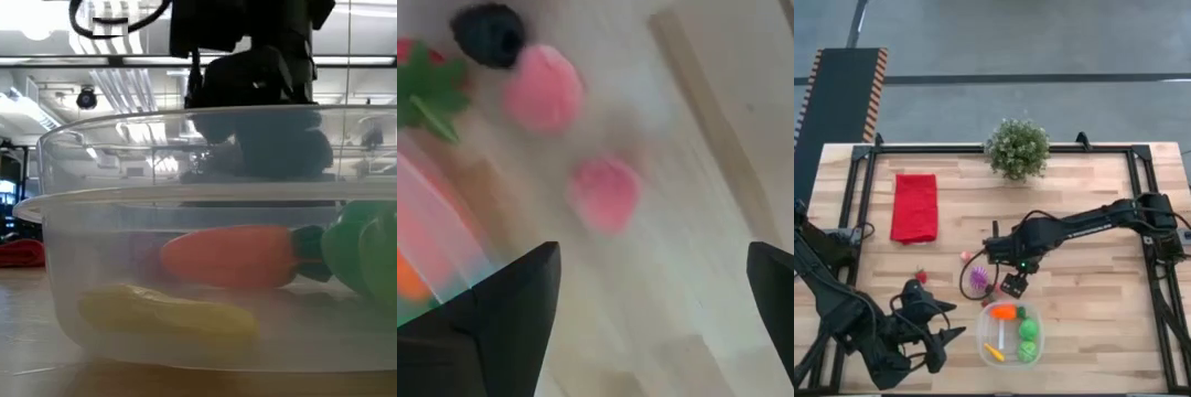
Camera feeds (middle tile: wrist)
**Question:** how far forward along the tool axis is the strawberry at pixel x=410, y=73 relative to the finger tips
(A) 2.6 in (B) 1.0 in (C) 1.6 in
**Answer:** C

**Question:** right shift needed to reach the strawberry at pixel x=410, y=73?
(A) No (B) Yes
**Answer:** A

